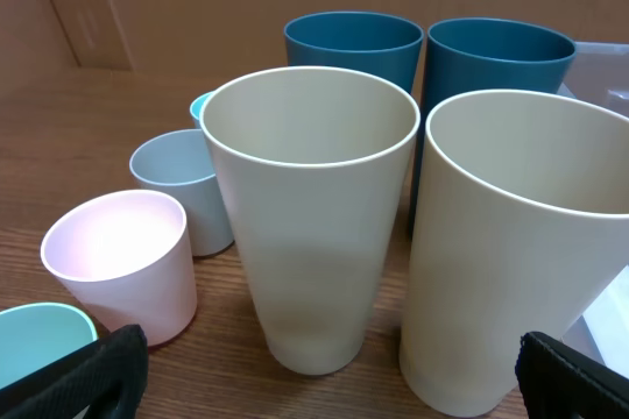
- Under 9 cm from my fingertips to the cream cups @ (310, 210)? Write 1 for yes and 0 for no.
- 1
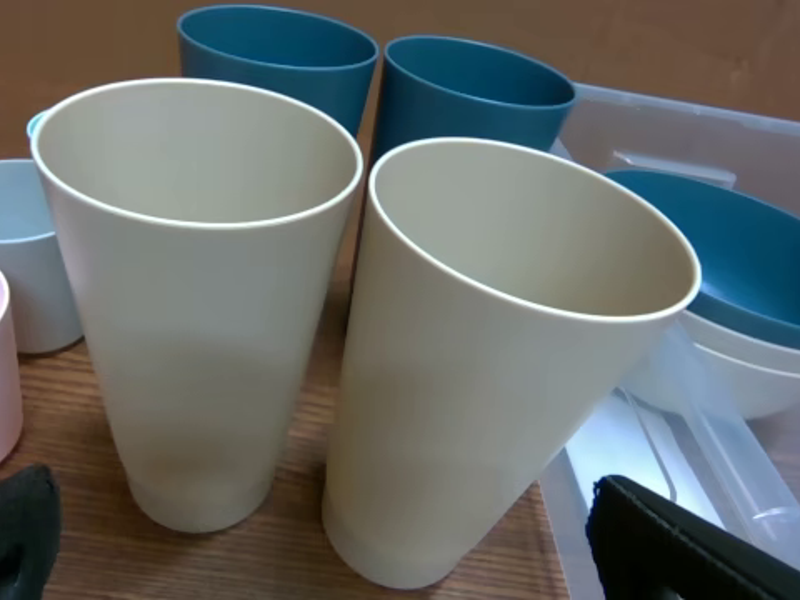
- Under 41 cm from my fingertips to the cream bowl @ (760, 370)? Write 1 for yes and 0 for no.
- 1
